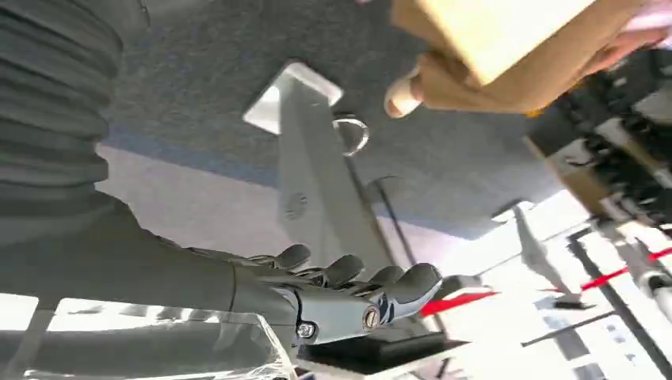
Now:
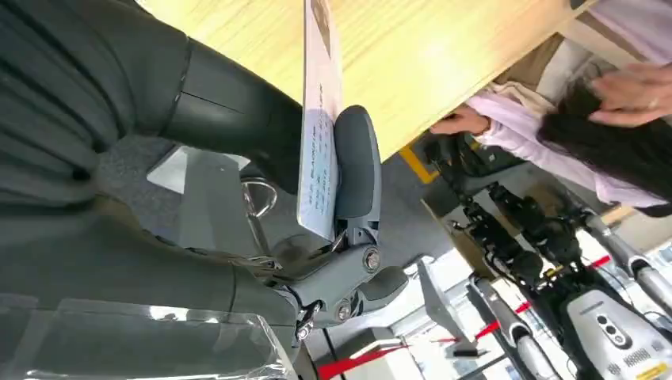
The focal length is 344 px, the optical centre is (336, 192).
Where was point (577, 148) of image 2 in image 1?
out of view
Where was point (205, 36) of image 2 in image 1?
out of view
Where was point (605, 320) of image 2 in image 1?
out of view
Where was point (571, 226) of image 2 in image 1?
out of view
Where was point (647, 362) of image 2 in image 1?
out of view
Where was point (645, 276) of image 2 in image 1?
out of view
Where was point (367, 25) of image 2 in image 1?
out of view
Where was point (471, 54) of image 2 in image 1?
out of view
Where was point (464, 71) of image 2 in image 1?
out of view
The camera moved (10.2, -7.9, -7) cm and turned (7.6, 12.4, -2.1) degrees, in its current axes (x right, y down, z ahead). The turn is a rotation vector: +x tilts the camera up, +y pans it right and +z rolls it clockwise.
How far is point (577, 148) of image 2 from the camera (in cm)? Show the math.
In image 1: out of view, so can't triangulate
Depth ≈ 74.2 cm
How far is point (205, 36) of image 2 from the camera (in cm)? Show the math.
In image 1: out of view, so can't triangulate
Depth ≈ 31.9 cm
